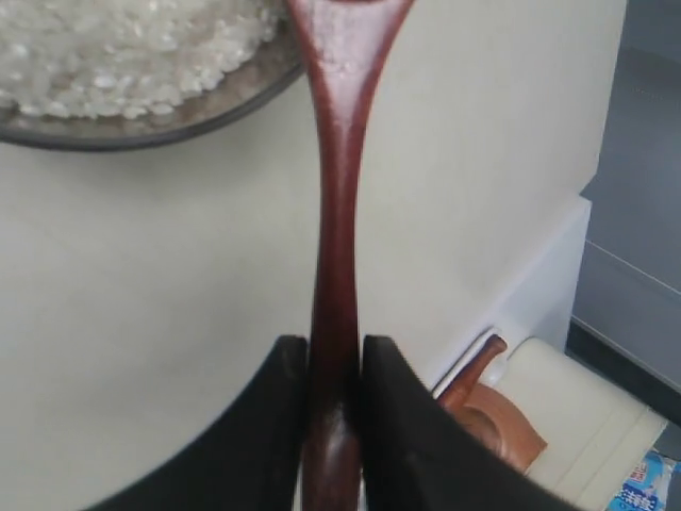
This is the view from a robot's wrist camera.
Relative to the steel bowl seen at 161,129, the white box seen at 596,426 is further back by 562 millimeters.
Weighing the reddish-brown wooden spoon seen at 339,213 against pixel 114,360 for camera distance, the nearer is the reddish-brown wooden spoon seen at 339,213.
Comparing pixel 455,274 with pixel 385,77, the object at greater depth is pixel 455,274.
